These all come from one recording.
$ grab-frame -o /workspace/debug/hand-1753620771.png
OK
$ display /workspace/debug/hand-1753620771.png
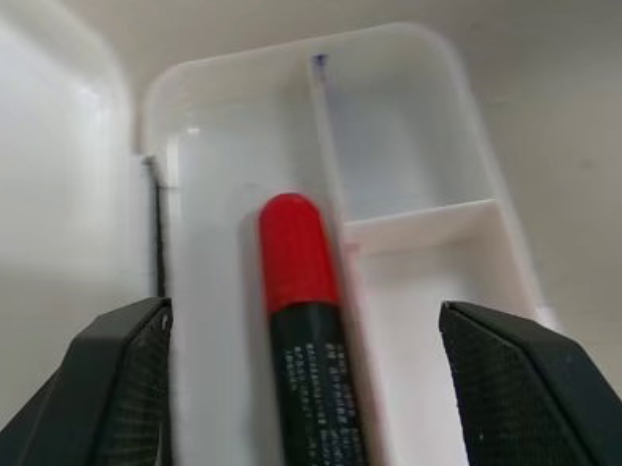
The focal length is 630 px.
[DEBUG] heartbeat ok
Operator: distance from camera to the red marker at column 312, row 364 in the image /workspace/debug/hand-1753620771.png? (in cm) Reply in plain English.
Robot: The depth is 14 cm.
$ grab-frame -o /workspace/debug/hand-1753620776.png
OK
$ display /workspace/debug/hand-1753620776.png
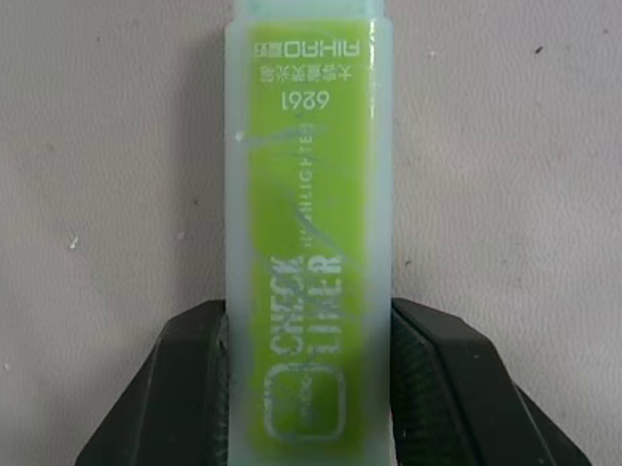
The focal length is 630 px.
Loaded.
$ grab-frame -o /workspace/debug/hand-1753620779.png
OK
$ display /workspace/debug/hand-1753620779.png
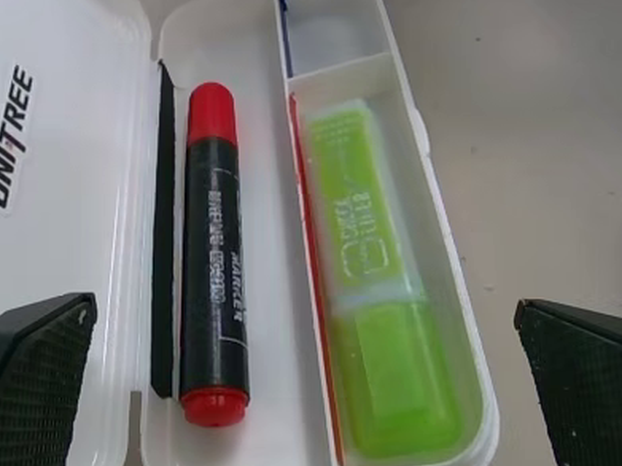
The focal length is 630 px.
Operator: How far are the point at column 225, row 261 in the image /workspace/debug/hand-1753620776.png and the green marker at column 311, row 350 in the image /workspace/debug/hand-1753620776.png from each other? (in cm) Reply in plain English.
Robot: Roughly 2 cm.
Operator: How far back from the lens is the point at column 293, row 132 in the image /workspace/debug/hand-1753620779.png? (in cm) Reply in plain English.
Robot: 21 cm, roughly.
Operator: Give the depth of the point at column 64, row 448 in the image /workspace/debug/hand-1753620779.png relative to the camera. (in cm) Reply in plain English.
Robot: 8 cm.
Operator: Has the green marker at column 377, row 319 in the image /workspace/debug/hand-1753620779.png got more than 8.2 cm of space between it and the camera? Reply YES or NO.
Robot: YES.
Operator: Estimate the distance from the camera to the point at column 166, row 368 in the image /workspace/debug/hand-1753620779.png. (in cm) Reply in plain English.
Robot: 17 cm or so.
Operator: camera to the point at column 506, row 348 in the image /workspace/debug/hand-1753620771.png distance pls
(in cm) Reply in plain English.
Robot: 8 cm from the camera.
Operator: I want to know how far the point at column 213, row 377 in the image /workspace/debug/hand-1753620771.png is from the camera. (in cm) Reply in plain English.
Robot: Roughly 14 cm.
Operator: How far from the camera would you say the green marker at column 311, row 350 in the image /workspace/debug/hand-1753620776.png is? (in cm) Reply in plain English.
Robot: 9 cm or so.
